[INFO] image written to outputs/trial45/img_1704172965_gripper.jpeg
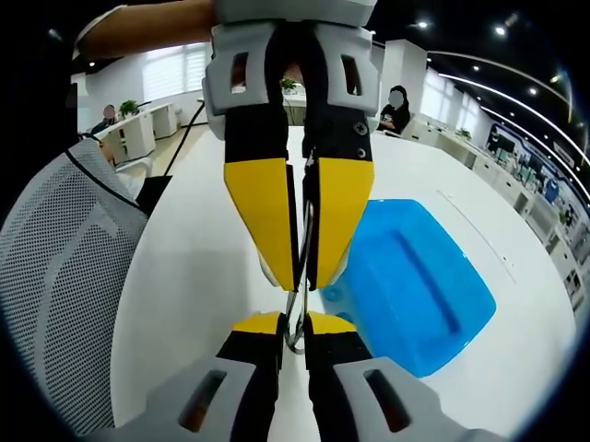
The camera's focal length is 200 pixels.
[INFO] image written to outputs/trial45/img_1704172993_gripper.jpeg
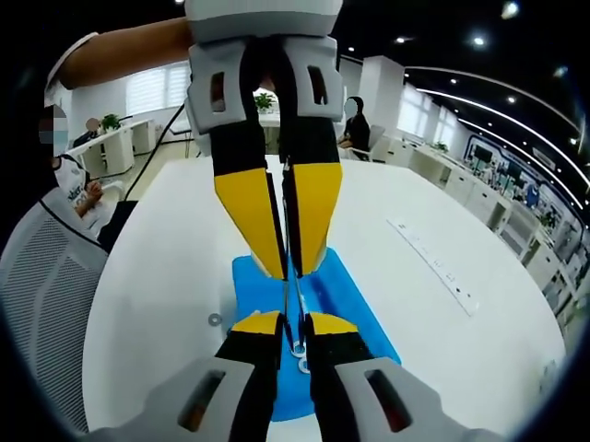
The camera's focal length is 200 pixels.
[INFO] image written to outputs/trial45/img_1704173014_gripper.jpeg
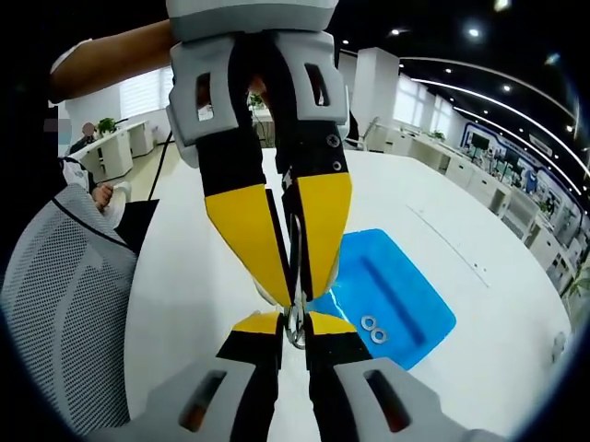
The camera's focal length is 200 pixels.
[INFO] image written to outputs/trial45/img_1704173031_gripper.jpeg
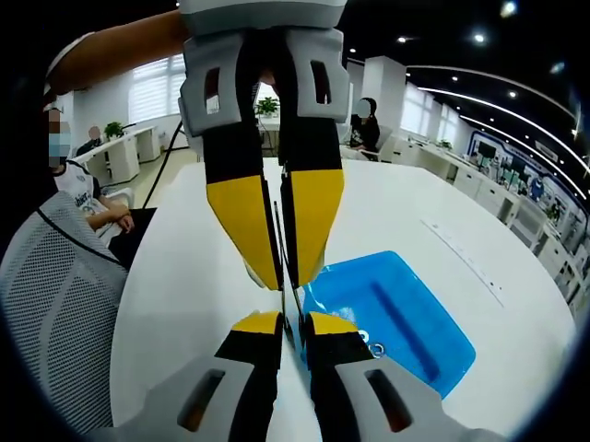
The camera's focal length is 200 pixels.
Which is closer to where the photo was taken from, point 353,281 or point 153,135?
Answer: Point 353,281.
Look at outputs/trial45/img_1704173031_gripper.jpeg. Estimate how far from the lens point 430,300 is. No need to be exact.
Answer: 6 inches.
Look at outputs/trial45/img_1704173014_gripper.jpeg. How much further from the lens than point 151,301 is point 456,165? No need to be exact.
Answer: 63 inches.
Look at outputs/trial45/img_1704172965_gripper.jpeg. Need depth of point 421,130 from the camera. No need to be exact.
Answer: 97 inches.
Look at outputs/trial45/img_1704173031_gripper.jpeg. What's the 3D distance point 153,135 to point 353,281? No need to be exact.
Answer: 170 inches.
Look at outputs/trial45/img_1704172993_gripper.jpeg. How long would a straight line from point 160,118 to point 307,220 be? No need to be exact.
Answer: 191 inches.
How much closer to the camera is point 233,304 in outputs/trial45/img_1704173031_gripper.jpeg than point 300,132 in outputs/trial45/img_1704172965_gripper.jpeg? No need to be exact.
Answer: 15 inches.
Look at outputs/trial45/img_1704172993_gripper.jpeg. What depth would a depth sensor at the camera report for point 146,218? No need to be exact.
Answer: 12 inches.
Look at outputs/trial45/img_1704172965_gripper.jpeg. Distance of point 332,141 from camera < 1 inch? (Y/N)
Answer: N.
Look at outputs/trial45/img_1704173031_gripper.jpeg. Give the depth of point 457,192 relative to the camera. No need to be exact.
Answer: 26 inches.
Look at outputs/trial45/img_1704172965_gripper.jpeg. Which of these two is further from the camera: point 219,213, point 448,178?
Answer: Point 448,178.
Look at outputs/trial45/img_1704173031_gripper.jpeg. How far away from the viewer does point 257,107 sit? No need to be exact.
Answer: 101 inches.
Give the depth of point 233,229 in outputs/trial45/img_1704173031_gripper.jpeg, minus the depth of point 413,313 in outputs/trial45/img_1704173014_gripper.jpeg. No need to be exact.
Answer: -5 inches.
